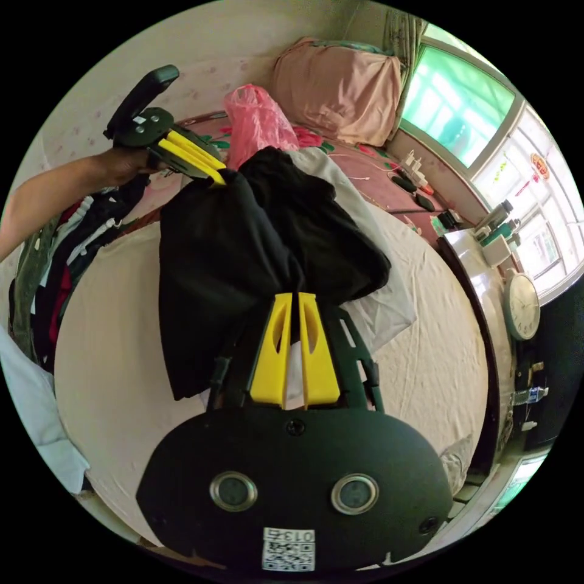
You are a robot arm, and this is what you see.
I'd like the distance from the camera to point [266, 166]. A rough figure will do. 22 centimetres or so.
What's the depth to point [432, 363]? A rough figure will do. Depth: 29 centimetres.
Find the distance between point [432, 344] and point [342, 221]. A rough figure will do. I get 35 centimetres.
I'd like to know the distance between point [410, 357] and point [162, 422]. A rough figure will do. They're about 47 centimetres apart.
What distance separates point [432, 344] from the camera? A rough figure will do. About 31 centimetres.
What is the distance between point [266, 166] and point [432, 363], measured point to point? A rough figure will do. Around 51 centimetres, point to point.
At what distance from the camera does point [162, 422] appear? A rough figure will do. That's 18 centimetres.
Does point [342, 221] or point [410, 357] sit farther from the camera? That would be point [410, 357].
